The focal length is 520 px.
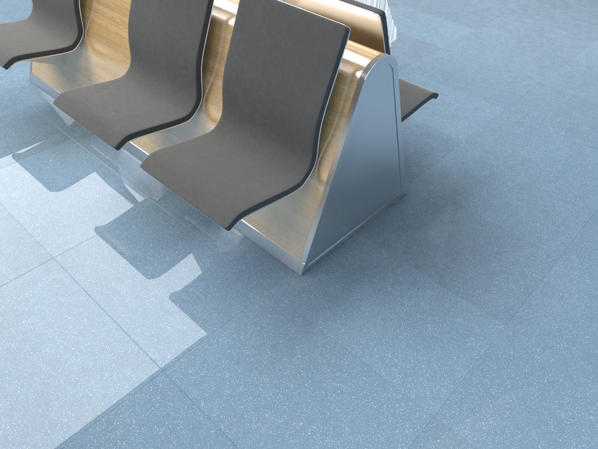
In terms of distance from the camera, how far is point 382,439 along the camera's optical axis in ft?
5.15

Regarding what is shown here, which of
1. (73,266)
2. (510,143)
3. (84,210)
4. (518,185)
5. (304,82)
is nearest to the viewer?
(304,82)

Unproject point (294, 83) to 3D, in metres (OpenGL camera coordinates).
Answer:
(-0.02, 0.49, -1.80)

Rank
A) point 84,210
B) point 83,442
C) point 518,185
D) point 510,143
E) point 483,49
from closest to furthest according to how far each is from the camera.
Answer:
point 83,442 → point 84,210 → point 518,185 → point 510,143 → point 483,49

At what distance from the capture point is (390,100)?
191cm

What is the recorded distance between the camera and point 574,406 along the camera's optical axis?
5.48ft

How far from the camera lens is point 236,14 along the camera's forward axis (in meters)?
1.92

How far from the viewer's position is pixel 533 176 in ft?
8.51

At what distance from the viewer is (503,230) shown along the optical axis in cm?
229

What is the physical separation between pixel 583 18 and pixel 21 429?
15.5ft

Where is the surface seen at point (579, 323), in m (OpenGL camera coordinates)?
(1.04, -0.36, -1.92)

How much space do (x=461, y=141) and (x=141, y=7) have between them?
1734 mm

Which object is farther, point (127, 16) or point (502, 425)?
point (127, 16)

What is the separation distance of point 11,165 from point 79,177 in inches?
14.4

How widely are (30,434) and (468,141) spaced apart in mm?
2390

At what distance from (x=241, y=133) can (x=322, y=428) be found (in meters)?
1.13

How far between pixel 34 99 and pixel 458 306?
2593mm

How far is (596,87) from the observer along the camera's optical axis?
3331 mm

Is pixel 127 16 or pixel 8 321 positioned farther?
pixel 127 16

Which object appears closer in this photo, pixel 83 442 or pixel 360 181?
pixel 83 442

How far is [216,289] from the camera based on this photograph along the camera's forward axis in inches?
78.2

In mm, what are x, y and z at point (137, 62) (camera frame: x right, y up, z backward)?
(-747, 747, -2395)

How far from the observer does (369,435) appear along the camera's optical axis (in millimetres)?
1578
